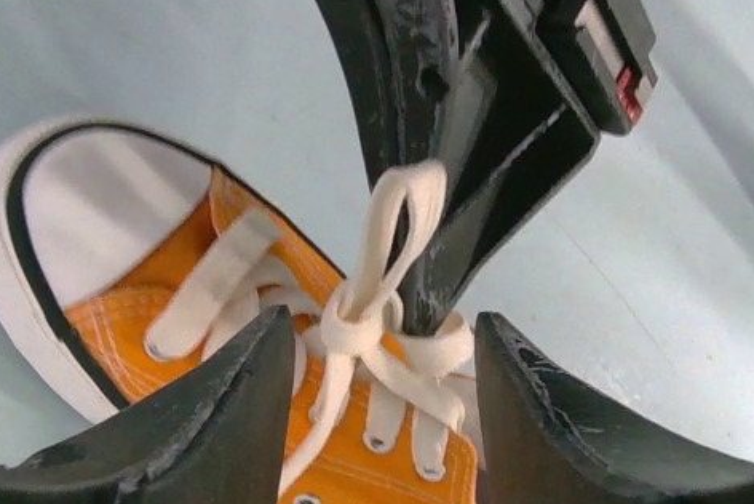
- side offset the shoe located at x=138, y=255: 6.6 centimeters left
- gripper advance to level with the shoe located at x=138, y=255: 3.5 centimeters
